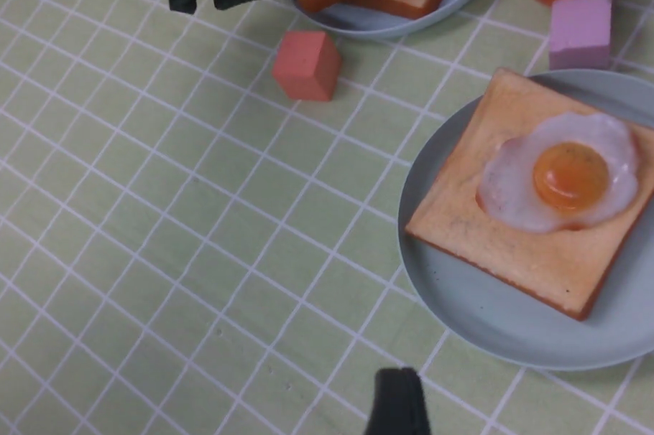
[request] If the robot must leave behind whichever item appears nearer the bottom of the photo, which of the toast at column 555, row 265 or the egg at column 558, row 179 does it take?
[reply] the egg
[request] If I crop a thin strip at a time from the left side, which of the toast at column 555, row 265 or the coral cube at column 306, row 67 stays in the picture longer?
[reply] the toast
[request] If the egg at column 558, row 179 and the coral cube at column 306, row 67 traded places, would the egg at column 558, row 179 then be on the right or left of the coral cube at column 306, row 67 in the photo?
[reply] left
